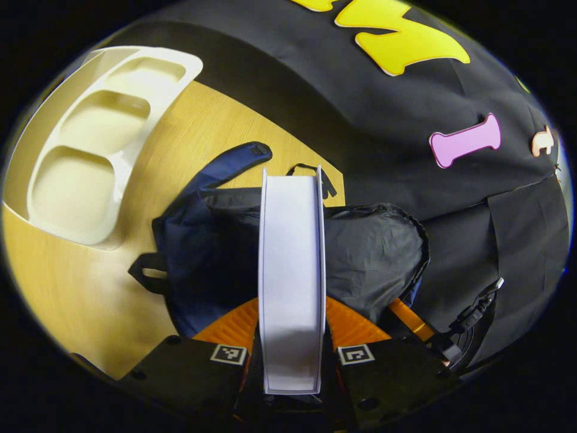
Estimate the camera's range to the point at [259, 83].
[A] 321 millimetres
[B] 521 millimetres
A

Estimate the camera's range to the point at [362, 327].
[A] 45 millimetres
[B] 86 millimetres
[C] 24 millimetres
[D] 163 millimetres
B

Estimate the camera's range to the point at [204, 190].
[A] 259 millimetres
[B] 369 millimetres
A

